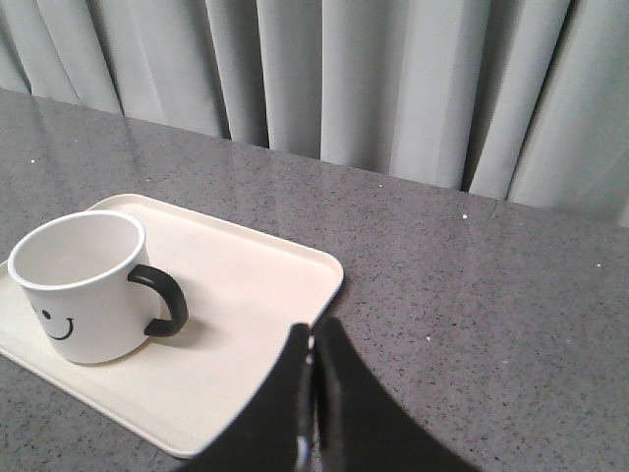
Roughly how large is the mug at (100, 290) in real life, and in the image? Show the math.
True size ≈ 12.0 cm
Opposite edges: (57, 218), (135, 348)
Size in the image = √((135 − 57)² + (348 − 218)²) = 152 px
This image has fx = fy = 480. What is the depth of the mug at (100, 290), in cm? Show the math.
Depth = focal length × true size ÷ size in the image = 480 × 12.0 ÷ 152 = 37.9 cm
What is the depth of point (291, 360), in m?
0.09
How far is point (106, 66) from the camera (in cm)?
75.9
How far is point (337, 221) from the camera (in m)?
0.54
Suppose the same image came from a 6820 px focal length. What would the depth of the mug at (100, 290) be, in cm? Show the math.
Depth = focal length × true size ÷ size in the image = 6820 × 12.0 ÷ 152 = 538.4 cm
